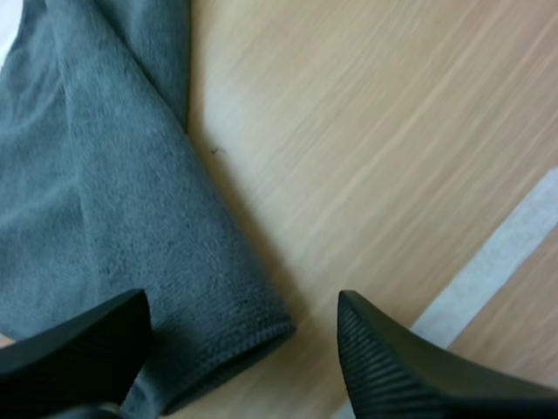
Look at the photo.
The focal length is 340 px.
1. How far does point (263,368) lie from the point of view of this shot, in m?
0.133 m from the camera.
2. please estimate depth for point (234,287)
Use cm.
The depth is 12.1 cm.
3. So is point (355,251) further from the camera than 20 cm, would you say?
no
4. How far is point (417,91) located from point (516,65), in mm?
They're about 35 mm apart.
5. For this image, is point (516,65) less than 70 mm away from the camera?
no
